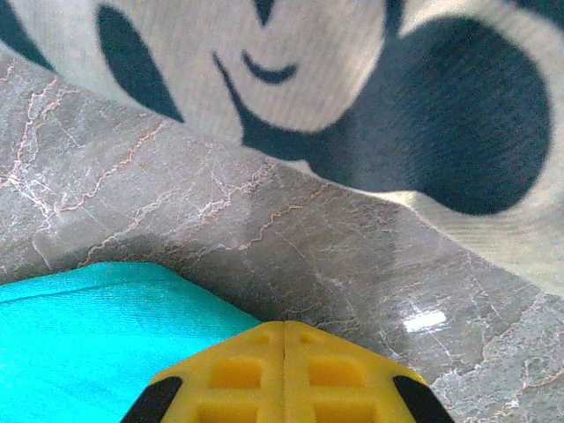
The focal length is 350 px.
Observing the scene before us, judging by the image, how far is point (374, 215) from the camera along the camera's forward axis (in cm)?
11.2

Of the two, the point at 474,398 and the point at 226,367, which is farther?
the point at 474,398

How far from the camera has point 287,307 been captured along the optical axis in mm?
124

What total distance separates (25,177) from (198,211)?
0.211 ft

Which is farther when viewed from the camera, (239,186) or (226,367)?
(239,186)

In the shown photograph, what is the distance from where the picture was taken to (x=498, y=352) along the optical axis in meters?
0.12

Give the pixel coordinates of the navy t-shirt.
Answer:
[352,106]

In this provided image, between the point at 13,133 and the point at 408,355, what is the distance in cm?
15.9

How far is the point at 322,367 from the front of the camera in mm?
71

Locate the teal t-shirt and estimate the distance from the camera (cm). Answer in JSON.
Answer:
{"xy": [88, 335], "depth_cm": 12.2}

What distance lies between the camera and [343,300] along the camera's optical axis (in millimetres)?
121

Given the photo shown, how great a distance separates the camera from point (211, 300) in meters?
0.12

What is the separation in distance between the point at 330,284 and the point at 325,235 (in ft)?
0.06

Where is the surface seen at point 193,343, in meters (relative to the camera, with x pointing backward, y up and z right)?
(-0.113, -0.044, -0.030)

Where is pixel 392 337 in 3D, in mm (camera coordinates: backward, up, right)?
(-122, -46, 38)

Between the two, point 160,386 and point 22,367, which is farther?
point 22,367

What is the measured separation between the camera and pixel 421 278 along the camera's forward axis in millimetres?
116

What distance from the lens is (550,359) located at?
119 millimetres

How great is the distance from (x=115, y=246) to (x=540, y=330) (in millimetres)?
151
